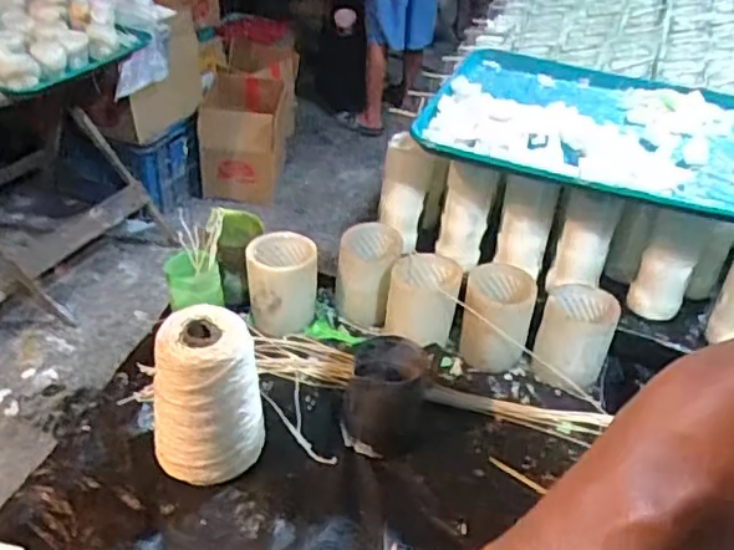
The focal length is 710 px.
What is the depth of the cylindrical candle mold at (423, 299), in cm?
92.2
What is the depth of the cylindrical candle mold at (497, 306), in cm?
90.2
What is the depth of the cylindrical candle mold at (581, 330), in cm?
88.1
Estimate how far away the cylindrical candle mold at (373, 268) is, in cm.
95.4
